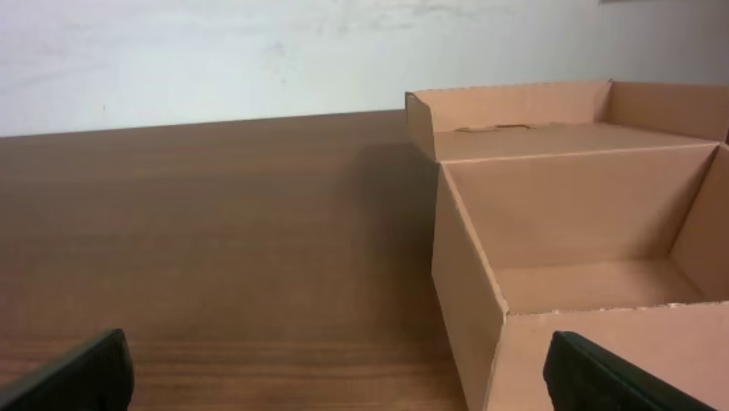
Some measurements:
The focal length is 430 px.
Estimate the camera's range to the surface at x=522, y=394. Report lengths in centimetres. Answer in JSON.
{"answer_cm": 20.6}

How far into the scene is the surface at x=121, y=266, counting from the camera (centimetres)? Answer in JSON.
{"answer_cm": 36.6}

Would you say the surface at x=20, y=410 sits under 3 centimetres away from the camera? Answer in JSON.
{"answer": false}

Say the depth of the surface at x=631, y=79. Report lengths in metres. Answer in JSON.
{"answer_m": 0.616}

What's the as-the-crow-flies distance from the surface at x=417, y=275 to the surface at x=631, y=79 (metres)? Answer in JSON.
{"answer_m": 0.489}

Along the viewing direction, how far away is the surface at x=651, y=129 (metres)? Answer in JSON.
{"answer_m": 0.362}

